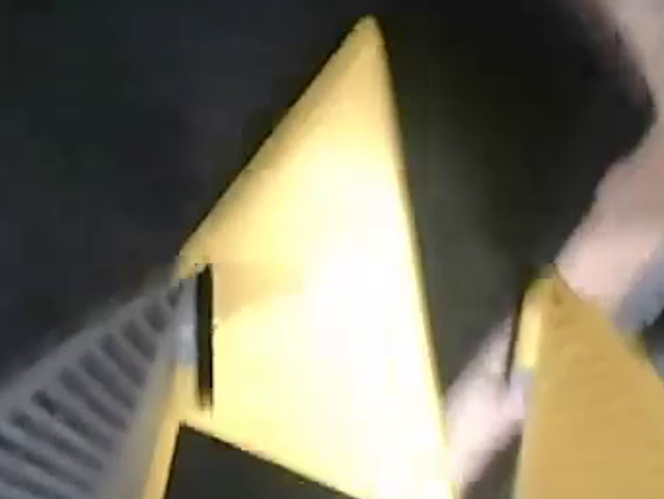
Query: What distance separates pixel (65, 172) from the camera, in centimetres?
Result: Depth: 12.0 centimetres.
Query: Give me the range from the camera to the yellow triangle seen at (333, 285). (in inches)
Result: That's 5.1 inches.
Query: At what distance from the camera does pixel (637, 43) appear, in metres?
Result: The camera is 0.112 metres from pixel (637, 43).
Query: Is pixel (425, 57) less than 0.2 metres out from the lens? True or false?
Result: True
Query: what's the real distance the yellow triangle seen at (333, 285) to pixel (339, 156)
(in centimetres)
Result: Looks like 2.0 centimetres.
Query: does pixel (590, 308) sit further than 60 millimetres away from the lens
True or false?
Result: True
